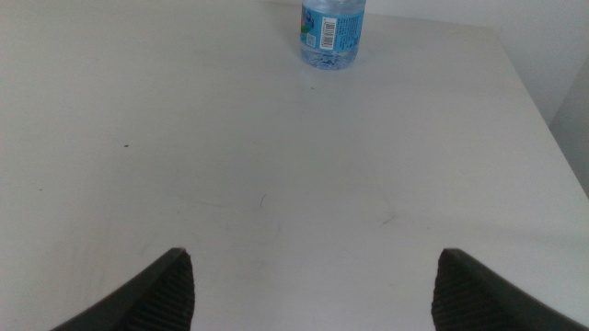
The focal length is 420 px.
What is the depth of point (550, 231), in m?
0.312
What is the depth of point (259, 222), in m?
0.298
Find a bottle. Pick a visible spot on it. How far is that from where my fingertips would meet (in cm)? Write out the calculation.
Where the fingertips would meet: pixel (317, 276), depth ~ 11.9 cm
Bottle: pixel (332, 17), depth ~ 43.5 cm
Forward = object depth - fingertip depth = 43.5 - 11.9 = 31.6 cm
Right of the fingertips ~ 3.3 cm
Down from the fingertips ~ -18.5 cm
Distance = sqrt(forward**2 + right**2 + down**2) = sqrt(31.6**2 + 3.3**2 + (-18.5)**2) = 36.8 cm
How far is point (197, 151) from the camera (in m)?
0.350
